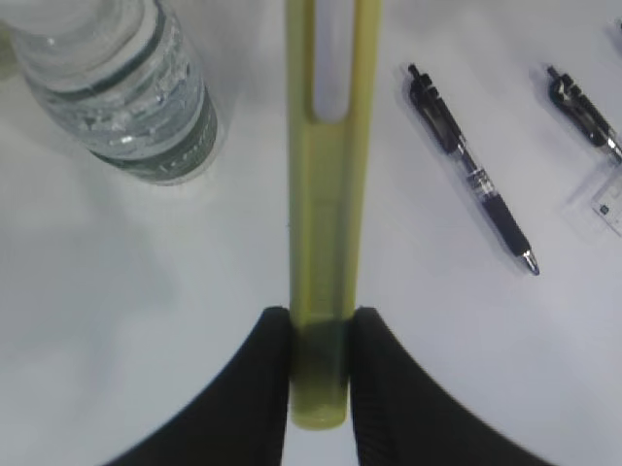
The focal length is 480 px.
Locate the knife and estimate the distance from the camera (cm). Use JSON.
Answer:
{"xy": [323, 215], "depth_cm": 9.6}

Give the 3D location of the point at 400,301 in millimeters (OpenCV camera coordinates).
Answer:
(54, 50, 288)

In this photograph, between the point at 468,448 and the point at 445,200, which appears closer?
the point at 468,448

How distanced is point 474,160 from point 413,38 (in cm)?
8.6

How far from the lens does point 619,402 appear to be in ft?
0.965

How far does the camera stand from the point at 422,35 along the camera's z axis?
301mm

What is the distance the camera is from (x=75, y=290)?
0.273 meters

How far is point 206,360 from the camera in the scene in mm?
276

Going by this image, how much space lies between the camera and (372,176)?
292 mm

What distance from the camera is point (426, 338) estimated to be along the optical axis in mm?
287

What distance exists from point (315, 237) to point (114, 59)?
0.324ft

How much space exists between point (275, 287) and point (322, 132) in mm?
205

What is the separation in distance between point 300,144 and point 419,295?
8.65 inches

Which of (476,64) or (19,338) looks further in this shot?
(476,64)

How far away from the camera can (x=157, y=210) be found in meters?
0.280

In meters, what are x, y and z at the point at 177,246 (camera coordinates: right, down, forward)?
(-0.078, 0.016, 0.279)

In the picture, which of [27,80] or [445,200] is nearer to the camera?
[27,80]

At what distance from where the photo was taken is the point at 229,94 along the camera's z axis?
28.8 centimetres
